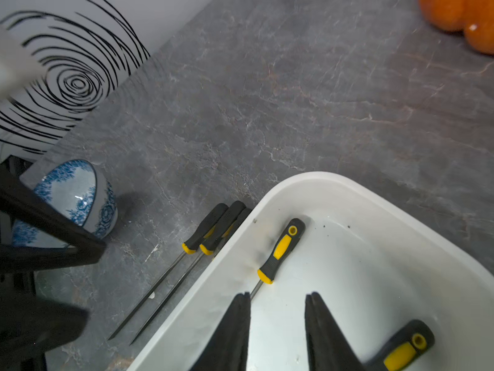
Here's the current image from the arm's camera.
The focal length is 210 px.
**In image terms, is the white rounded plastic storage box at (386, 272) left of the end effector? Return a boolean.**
False

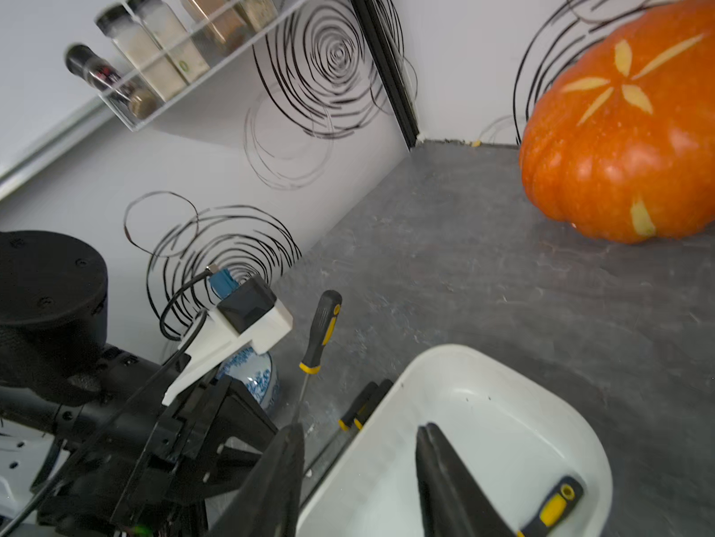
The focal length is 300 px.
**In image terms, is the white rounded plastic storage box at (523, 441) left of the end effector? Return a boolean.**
False

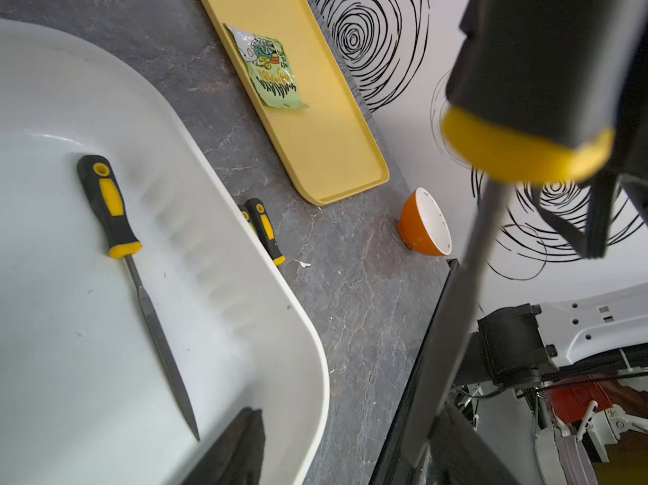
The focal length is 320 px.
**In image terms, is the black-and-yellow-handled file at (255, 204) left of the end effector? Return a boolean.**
True

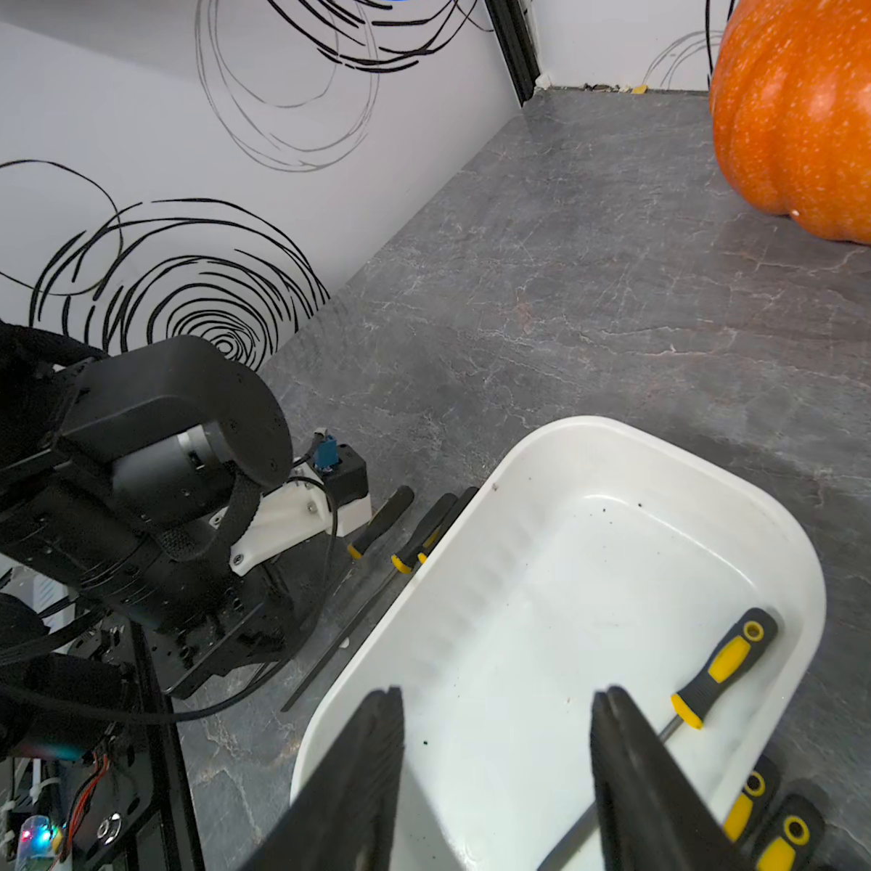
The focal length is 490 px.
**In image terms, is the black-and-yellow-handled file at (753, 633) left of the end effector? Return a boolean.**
False

